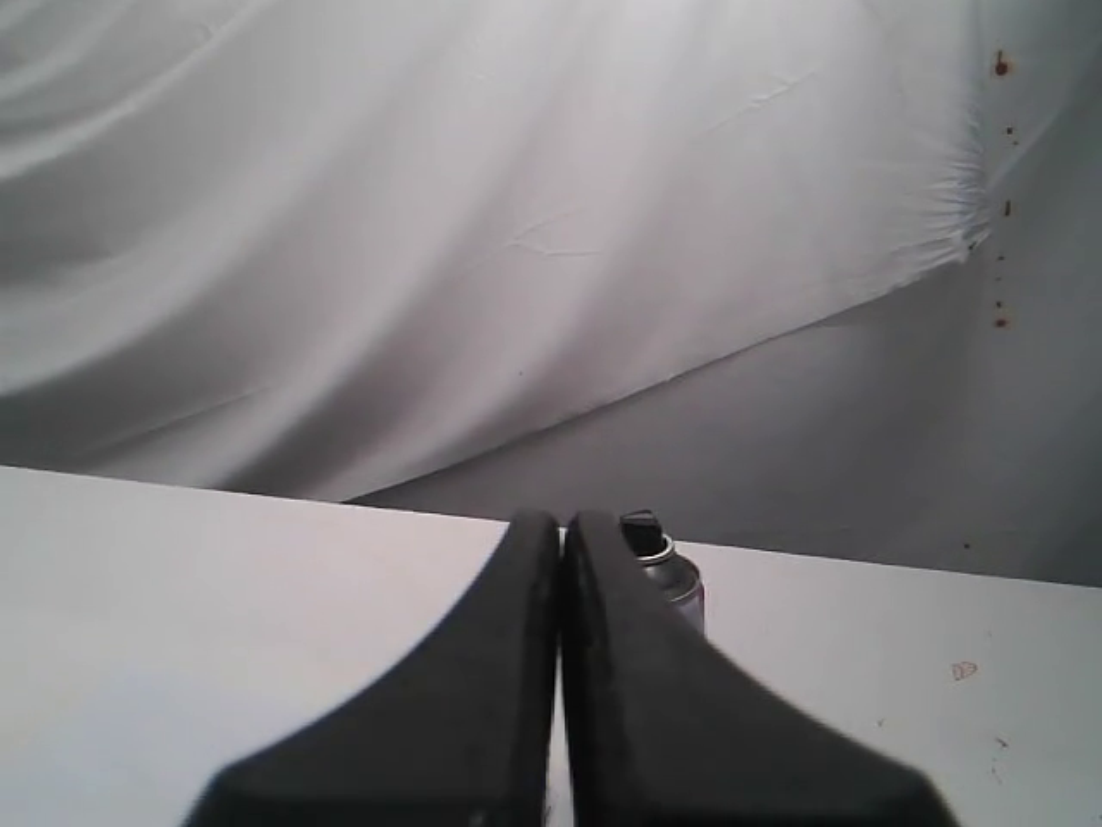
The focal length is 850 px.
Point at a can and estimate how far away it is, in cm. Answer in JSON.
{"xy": [681, 584], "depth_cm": 41.1}
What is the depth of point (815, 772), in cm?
6.2
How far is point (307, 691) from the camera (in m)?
0.569
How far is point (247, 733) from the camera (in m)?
0.531
